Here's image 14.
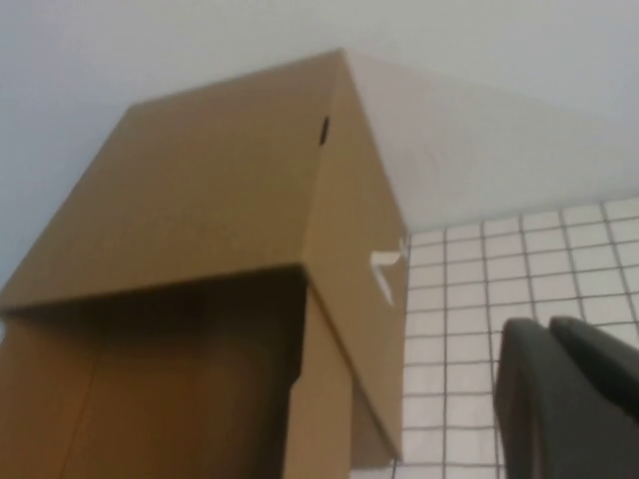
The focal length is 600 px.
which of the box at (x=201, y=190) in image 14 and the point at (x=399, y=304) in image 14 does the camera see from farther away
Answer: the point at (x=399, y=304) in image 14
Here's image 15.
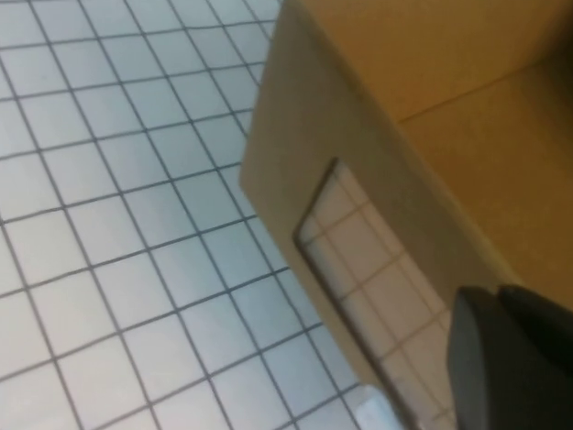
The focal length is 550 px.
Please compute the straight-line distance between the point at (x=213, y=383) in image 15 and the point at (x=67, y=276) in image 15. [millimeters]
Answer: about 115 mm
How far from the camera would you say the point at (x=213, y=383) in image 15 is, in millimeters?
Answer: about 348 mm
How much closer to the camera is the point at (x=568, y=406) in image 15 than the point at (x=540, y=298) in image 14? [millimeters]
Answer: 599 mm
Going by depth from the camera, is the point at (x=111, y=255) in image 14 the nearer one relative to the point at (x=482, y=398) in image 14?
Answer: yes
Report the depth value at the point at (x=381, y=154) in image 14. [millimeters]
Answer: about 729 mm
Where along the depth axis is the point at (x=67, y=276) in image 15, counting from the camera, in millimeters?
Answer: about 354 mm
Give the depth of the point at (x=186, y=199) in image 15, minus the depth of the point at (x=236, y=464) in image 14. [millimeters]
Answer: -75 mm
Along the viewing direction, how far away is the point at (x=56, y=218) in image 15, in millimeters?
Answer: about 371 mm
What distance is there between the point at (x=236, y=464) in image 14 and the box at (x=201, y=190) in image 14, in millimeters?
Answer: about 231 mm
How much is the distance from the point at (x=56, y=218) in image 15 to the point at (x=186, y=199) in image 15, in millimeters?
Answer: about 91 mm
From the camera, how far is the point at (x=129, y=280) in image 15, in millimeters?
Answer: about 366 mm
